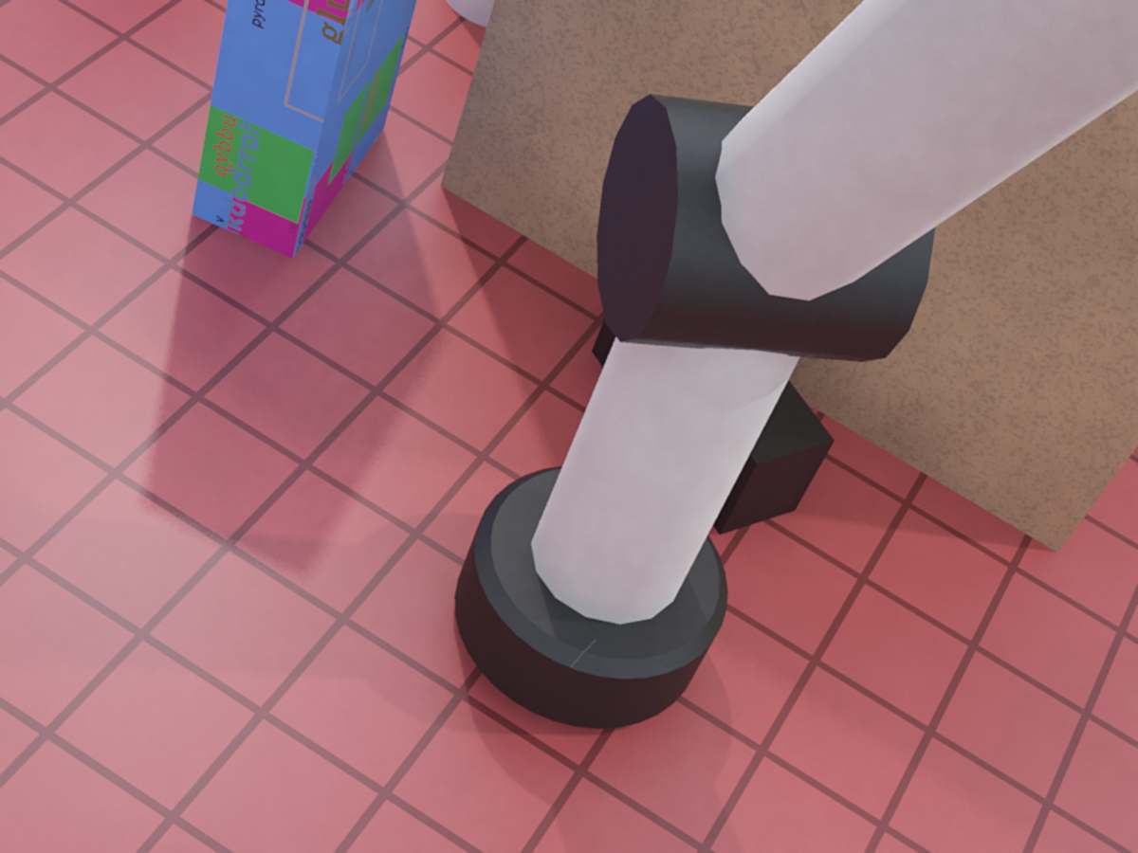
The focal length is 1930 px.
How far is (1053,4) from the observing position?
1.045ft

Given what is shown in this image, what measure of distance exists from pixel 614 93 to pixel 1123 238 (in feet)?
0.575

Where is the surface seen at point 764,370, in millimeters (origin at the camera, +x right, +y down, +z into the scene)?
(49, -14, 484)

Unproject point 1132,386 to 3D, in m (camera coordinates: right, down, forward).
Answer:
(0.182, -0.013, 0.623)

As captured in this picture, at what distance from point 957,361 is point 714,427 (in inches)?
7.15

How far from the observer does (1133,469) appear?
71.7 cm

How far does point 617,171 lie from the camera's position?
0.483 meters

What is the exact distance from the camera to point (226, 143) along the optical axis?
645 millimetres

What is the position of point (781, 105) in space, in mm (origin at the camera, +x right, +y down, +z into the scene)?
(45, -68, 410)

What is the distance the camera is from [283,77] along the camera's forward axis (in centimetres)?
61.9

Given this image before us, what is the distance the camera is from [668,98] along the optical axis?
18.18 inches

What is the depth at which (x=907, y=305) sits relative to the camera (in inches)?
18.20

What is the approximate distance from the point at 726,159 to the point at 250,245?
274mm

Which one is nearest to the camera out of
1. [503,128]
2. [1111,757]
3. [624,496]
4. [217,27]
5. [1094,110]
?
[1094,110]

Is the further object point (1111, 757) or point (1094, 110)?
point (1111, 757)

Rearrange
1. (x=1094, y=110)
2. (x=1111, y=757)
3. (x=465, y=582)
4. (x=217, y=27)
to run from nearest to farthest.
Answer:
(x=1094, y=110) → (x=465, y=582) → (x=1111, y=757) → (x=217, y=27)

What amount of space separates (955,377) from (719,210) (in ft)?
0.776

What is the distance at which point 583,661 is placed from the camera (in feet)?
1.806

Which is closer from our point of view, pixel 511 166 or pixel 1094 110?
pixel 1094 110

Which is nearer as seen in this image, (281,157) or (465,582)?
(465,582)

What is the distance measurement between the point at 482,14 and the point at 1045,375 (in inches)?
11.24

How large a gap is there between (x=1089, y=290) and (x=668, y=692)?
0.186 metres

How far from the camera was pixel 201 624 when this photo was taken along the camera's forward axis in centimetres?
56.4
